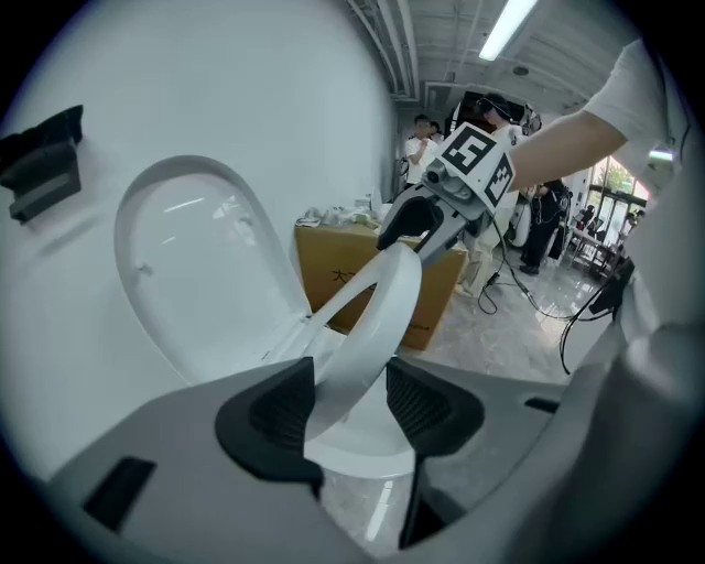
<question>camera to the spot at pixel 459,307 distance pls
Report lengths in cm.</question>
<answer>120 cm</answer>
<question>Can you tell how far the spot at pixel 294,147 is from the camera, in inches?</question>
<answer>26 in</answer>
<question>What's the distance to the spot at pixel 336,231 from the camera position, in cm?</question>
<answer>74 cm</answer>
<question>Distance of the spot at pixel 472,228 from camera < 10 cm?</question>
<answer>no</answer>
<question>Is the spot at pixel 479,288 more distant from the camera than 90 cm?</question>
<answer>yes</answer>
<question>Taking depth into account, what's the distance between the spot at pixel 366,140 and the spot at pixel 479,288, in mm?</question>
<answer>1844 mm</answer>
